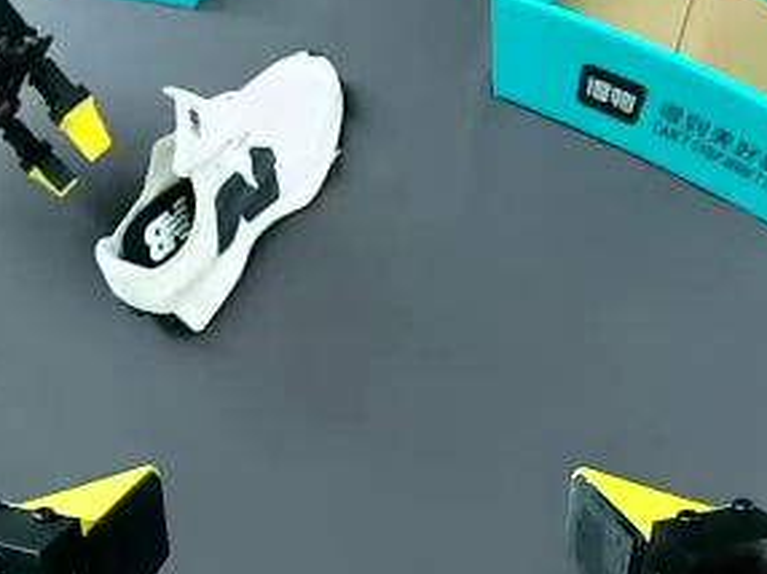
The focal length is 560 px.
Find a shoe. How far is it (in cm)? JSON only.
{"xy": [248, 156], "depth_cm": 45.7}
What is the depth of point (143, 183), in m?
0.567
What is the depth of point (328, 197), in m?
0.515
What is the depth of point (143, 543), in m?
0.094
